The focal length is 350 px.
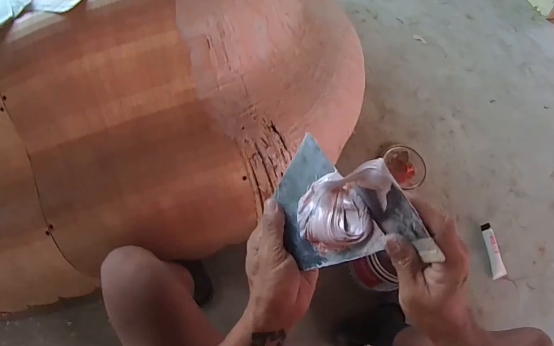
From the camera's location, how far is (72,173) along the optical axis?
1.656 feet

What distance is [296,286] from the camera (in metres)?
0.34

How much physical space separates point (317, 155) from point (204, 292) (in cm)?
57.1

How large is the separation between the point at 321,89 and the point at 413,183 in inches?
20.69

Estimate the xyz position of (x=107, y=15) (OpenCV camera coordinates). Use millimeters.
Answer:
(-259, -223, 432)

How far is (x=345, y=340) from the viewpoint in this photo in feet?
2.51

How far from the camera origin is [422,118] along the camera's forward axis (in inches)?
42.95

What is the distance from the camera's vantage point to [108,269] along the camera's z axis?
38.7cm

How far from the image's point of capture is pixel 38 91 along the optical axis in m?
0.43

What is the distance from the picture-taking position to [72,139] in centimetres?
50.4

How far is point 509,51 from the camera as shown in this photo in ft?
4.17

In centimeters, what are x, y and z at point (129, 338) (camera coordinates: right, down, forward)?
(-18.1, 20.9, 36.4)

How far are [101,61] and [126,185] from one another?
0.20 metres

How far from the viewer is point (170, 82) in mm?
524

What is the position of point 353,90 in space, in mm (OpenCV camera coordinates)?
(156, -168, 681)
